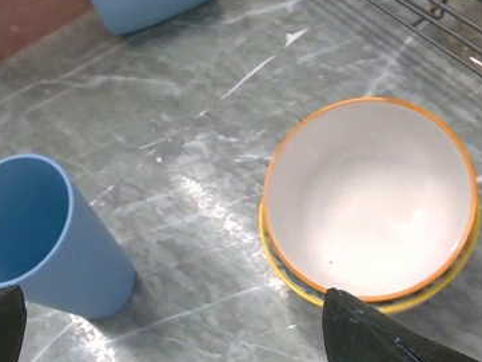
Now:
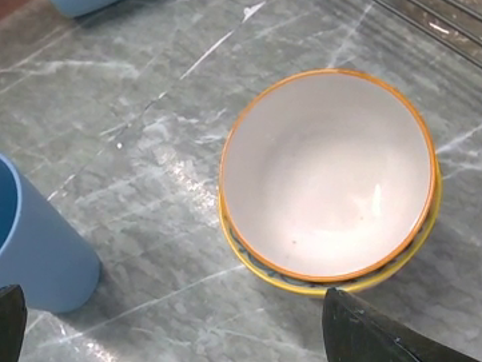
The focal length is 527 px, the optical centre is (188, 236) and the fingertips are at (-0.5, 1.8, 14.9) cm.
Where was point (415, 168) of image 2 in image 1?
[455, 197]
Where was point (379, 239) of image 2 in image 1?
[417, 264]
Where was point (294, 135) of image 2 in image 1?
[336, 159]
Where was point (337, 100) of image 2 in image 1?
[380, 127]
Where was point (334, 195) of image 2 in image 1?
[373, 219]
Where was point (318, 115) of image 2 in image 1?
[361, 140]
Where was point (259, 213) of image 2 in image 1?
[299, 231]
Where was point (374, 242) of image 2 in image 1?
[411, 266]
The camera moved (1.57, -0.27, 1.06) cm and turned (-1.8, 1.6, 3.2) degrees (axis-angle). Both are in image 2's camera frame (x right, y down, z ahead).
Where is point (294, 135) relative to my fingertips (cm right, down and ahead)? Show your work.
Same point in image 1: (336, 159)
Lens distortion: small
Without the rotation = (336, 159) rotated by (1.8, -1.6, -3.2) degrees = (316, 135)
Disparity in x = 316 - 294 = 22 px
Pixels from centre = 316 - 188 = 128 px
Depth = (focal length * move right - pixels from centre * move ahead) / disparity = (527 * 1.57 - 128 * 1.06) / 22 = (827.39 - 135.68) / 22 = 691.71 / 22 = 31.4 cm
Right of the camera = (x - centre x) * depth / focal length = (294 - 188) * 31.4 / 527 = 6.3 cm
Down from the camera = (y - centre y) * depth / focal length = (135 - 236) * 31.4 / 527 = -6.0 cm
From the fingertips = (right, down, depth) - fingertips = (6.3, -6.0, 31.4) - (-0.5, 1.8, 14.9) = (6.8, -7.8, 16.5) cm
Would closing now pinch that exact spot? no
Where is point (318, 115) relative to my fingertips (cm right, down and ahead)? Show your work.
Same point in image 1: (361, 140)
Lens distortion: small
Without the rotation = (361, 140) rotated by (1.8, -1.6, -3.2) degrees = (340, 115)
Disparity in x = 340 - 318 = 22 px
Pixels from centre = 340 - 188 = 152 px
Depth = (focal length * move right - pixels from centre * move ahead) / disparity = (527 * 1.57 - 152 * 1.06) / 22 = (827.39 - 161.12) / 22 = 666.27 / 22 = 30.3 cm
Right of the camera = (x - centre x) * depth / focal length = (318 - 188) * 30.3 / 527 = 7.5 cm
Down from the camera = (y - centre y) * depth / focal length = (115 - 236) * 30.3 / 527 = -7.0 cm
From the fingertips = (right, down, depth) - fingertips = (7.5, -7.0, 30.3) - (-0.5, 1.8, 14.9) = (8.0, -8.8, 15.4) cm
Would closing now pinch that exact spot? no
